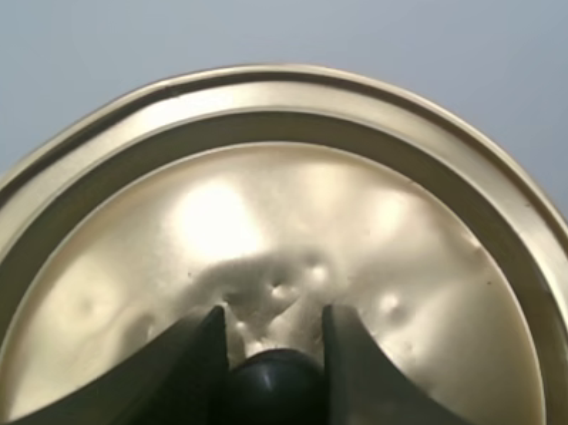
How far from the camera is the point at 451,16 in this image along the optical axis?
0.340 metres

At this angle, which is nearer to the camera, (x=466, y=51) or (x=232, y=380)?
(x=232, y=380)

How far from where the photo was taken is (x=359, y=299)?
143mm

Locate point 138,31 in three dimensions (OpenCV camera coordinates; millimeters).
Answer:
(-87, -109, 338)

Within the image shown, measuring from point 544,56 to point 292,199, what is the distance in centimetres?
27.3

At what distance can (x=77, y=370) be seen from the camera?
0.145 meters

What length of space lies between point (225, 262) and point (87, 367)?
4.3cm

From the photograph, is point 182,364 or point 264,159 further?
point 264,159

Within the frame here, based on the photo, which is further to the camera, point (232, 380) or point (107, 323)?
point (107, 323)

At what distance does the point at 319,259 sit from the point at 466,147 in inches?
1.90

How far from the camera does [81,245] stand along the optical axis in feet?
0.496

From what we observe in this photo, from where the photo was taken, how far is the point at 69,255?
0.494ft

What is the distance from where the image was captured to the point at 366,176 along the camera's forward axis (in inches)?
5.90

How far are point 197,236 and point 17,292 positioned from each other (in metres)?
0.047

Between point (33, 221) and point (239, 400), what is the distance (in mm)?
70

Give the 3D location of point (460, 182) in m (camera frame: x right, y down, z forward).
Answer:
(0.046, -0.008, 0.142)

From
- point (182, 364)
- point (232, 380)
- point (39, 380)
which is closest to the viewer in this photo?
point (182, 364)

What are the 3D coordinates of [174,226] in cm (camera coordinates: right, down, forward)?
(-2.9, 0.4, 15.1)

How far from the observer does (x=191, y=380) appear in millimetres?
108

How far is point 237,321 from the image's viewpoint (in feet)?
0.473

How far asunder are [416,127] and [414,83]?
0.699ft

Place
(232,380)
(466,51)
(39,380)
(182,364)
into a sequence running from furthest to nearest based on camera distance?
(466,51), (39,380), (232,380), (182,364)

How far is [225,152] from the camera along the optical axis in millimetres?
154
